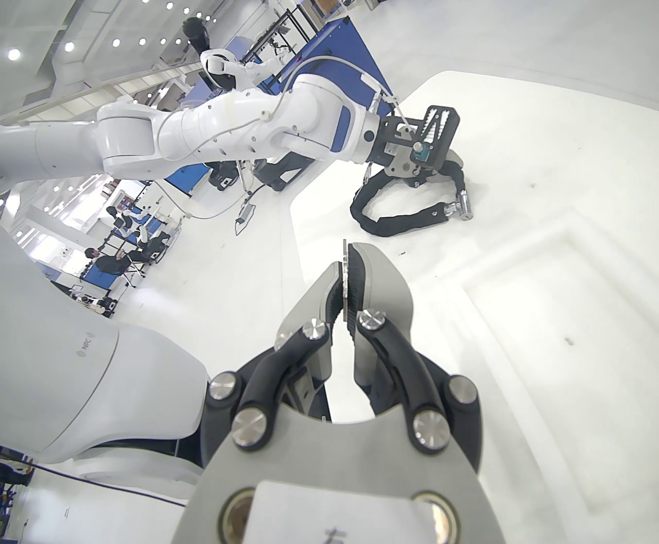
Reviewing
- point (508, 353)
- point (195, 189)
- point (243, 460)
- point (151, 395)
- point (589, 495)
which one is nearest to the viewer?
point (243, 460)

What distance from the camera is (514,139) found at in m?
0.38

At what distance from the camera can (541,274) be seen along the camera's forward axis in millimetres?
261

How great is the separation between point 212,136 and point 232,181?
4372 mm

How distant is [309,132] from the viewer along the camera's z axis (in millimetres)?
338

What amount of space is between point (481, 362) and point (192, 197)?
5987 mm

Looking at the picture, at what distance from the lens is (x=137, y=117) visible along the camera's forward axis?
346mm

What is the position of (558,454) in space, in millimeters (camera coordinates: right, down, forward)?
(172, 153, 178)

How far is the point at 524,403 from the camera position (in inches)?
8.14

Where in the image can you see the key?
(345,251)

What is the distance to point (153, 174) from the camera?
385 millimetres

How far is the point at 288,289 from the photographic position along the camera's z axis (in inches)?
67.81

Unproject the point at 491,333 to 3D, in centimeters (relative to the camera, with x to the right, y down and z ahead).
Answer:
(16.2, 7.7, 25.7)

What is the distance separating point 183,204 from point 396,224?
5.78 meters

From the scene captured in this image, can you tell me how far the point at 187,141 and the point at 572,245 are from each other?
0.52m

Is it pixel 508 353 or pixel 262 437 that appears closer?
pixel 262 437

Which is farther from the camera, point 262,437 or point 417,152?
point 417,152

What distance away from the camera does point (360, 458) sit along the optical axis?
6.2cm
